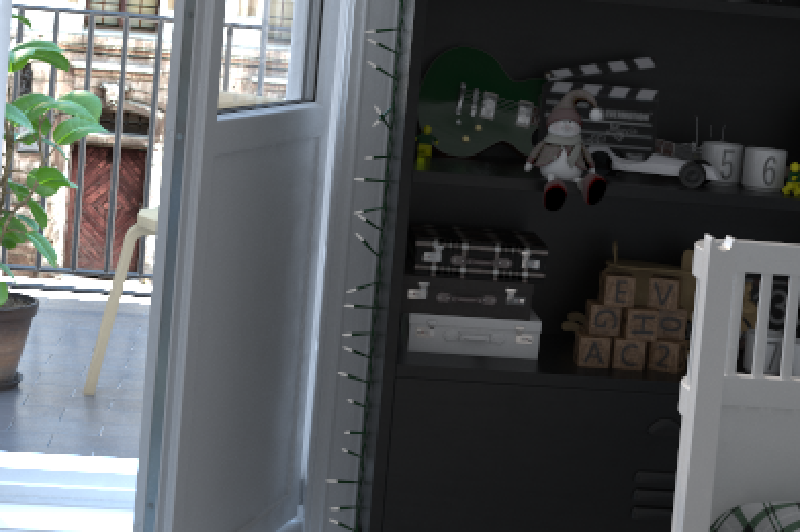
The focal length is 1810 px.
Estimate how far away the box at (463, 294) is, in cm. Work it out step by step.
Opposite edges: (405, 294), (532, 298)
Actual span ≈ 21.1 cm
Span in pixels = sqrt((532 - 405)^2 + (298 - 294)^2) = 127 px
Depth = focal length * actual span / span in pixels = 1810 * 21.1 / 127 = 300.7 cm
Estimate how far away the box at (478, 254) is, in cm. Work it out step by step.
Opposite edges: (410, 249), (547, 256)
Actual span ≈ 22.6 cm
Span in pixels = sqrt((547 - 410)^2 + (256 - 249)^2) = 137 px
Depth = focal length * actual span / span in pixels = 1810 * 22.6 / 137 = 298.6 cm
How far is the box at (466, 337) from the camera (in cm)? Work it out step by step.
Opposite edges: (408, 333), (539, 339)
Actual span ≈ 21.6 cm
Span in pixels = sqrt((539 - 408)^2 + (339 - 333)^2) = 131 px
Depth = focal length * actual span / span in pixels = 1810 * 21.6 / 131 = 298.4 cm
